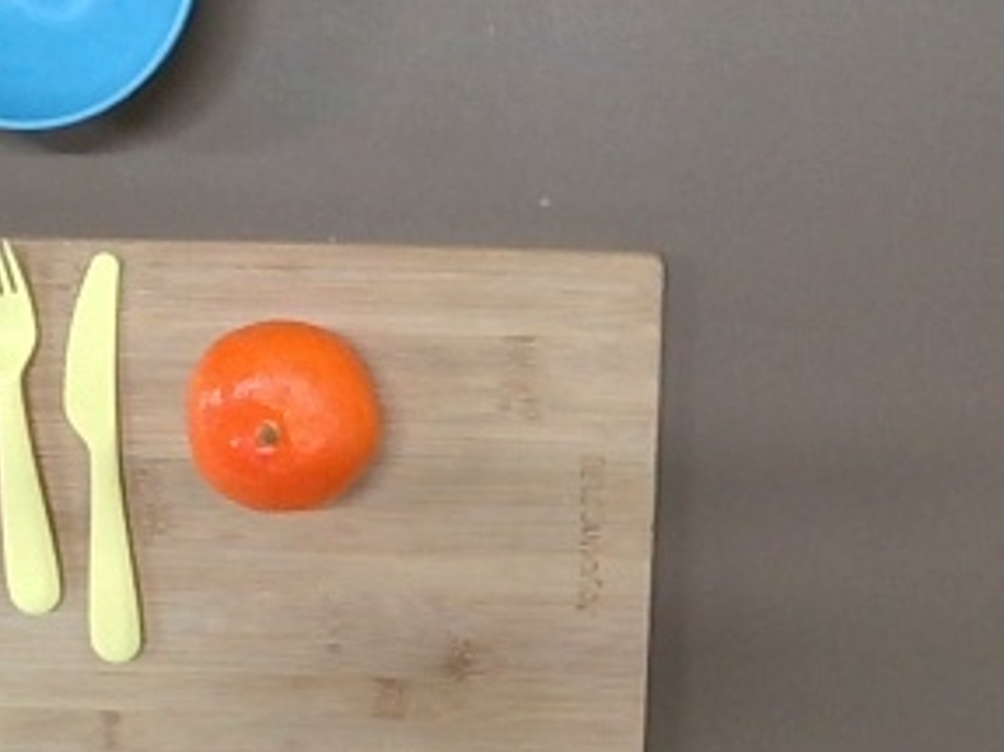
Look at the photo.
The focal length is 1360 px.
Prompt: Would you advise leaving a smaller empty area for the wooden cutting board seen at column 432, row 634 than for the orange seen at column 285, row 414 on a desk? Return JSON.
Response: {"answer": "no"}

Prompt: Would the orange seen at column 285, row 414 take up more room on the table than the wooden cutting board seen at column 432, row 634? Return JSON.
Response: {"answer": "no"}

